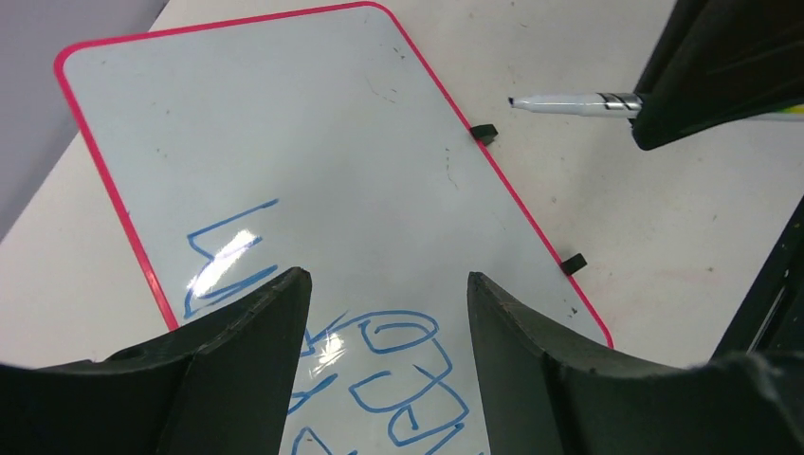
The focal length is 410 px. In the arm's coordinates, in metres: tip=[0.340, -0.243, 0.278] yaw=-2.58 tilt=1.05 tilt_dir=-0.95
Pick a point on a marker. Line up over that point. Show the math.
Marker: at (595, 104)
Where the gripper would land: (414, 290)
Gap right in the image ≈ 0.085 m
Gap up in the image ≈ 0.074 m
Image right, in the arm's axes = (cos(yaw), sin(yaw)) = (cos(-2.58), sin(-2.58)) = (-0.846, -0.533)
Image up, in the arm's axes = (-sin(yaw), cos(yaw)) = (0.533, -0.846)
Move = gap right × image right + gap up × image up = 0.085 × (-0.846, -0.533) + 0.074 × (0.533, -0.846) = (-0.032, -0.108) m
New position = tip + move = (0.340, -0.243) + (-0.032, -0.108) = (0.308, -0.351) m
Length of the move = √((-0.032)² + (-0.108)²) = 0.113 m
Lined up already (within 0.02 m)? 0.113 ≥ 0.02, so no
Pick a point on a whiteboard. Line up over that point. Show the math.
Whiteboard: at (285, 152)
Where the gripper would land: (414, 290)
Gap right in the image ≈ -0.102 m
Gap up in the image ≈ 0.108 m
Image right, in the arm's axes = (cos(yaw), sin(yaw)) = (cos(-2.58), sin(-2.58)) = (-0.846, -0.533)
Image up, in the arm's axes = (-sin(yaw), cos(yaw)) = (0.533, -0.846)
Move = gap right × image right + gap up × image up = -0.102 × (-0.846, -0.533) + 0.108 × (0.533, -0.846) = (0.144, -0.037) m
New position = tip + move = (0.340, -0.243) + (0.144, -0.037) = (0.484, -0.280) m
Length of the move = √(0.144² + (-0.037)²) = 0.149 m
Lined up already (within 0.02 m)? 0.149 ≥ 0.02, so no
